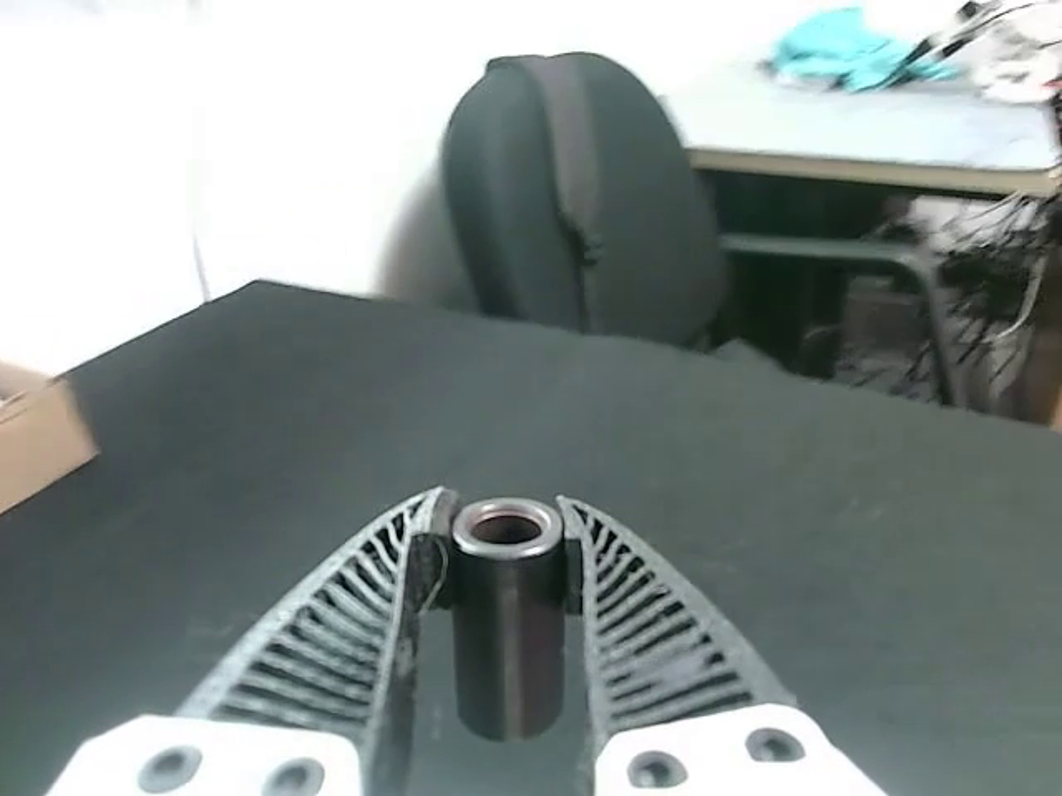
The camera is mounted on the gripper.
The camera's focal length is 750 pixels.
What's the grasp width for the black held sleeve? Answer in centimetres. 1.8 centimeters.
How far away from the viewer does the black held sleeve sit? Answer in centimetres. 12.0 centimeters.
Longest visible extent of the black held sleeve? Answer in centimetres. 4.0 centimeters.
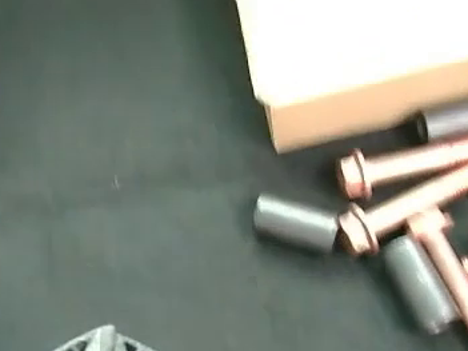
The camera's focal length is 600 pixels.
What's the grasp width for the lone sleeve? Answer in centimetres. 1.8 centimeters.
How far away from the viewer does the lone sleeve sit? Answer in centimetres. 24.8 centimeters.
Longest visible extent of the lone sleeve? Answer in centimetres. 3.5 centimeters.
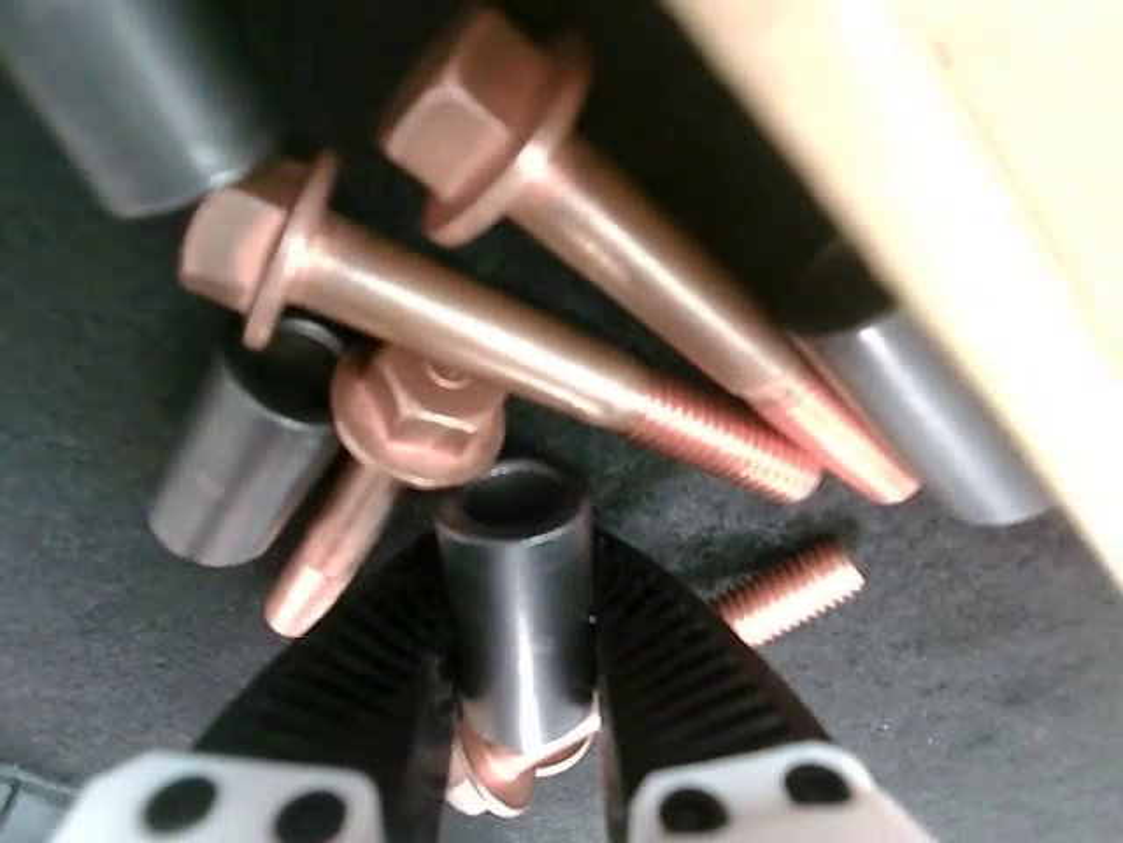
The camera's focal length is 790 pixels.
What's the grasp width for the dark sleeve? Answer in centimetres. 1.9 centimeters.
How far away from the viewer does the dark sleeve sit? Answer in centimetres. 9.9 centimeters.
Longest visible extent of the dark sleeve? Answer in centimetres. 4.1 centimeters.
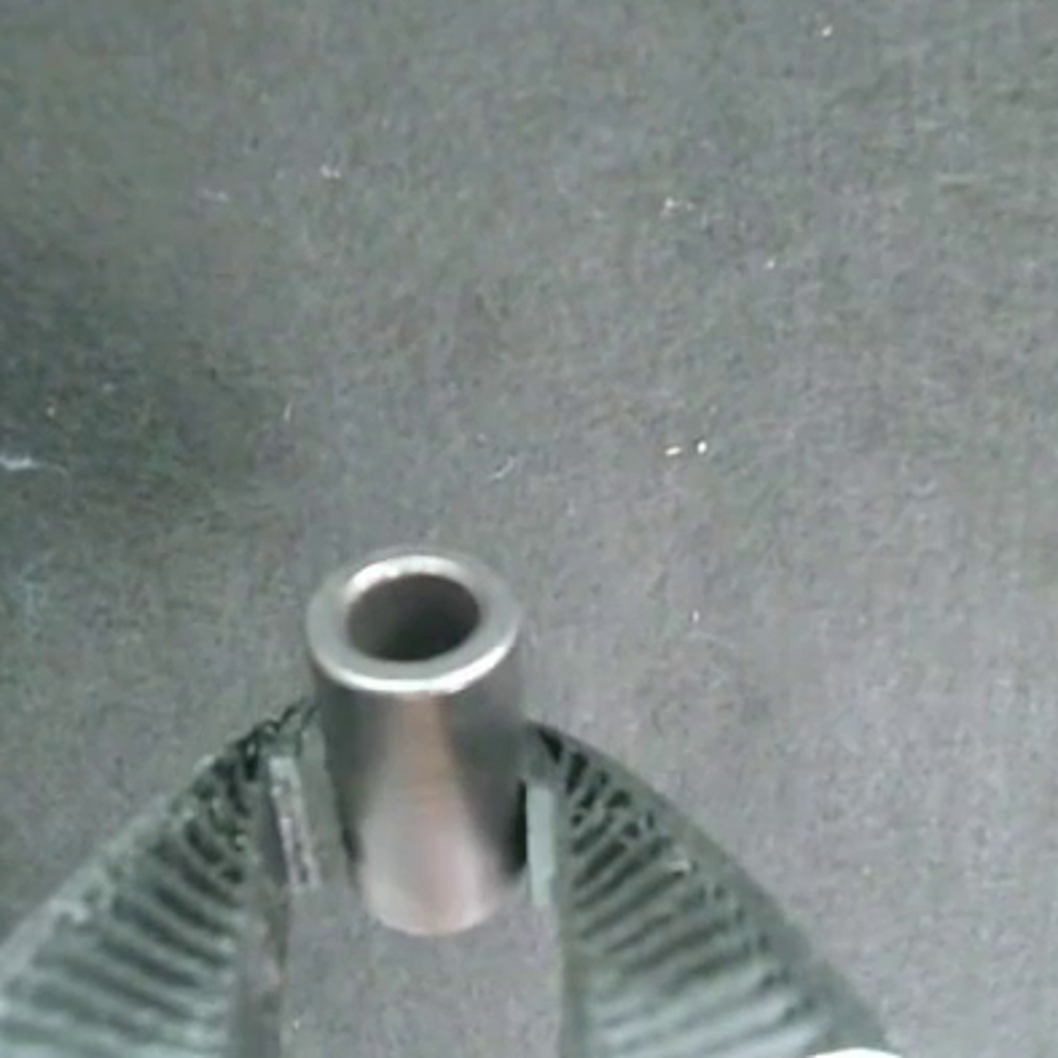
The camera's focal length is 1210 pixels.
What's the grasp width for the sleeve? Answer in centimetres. 1.8 centimeters.
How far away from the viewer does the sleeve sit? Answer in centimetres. 10.4 centimeters.
